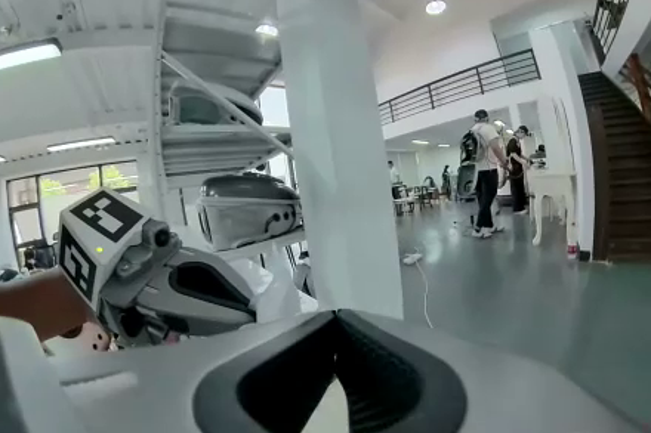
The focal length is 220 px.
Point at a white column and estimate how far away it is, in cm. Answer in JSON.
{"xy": [324, 50], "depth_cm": 62.1}
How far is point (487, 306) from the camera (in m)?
1.247
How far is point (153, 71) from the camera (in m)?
0.498
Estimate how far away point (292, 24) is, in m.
0.671
